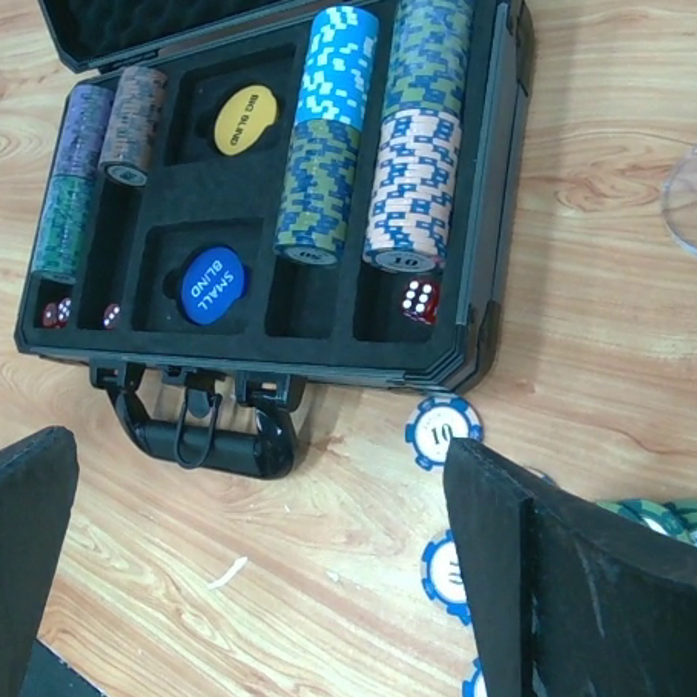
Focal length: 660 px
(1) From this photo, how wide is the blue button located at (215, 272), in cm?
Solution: 4.6cm
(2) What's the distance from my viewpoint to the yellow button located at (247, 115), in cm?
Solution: 41.0cm
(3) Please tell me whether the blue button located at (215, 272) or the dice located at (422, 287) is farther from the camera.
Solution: The blue button
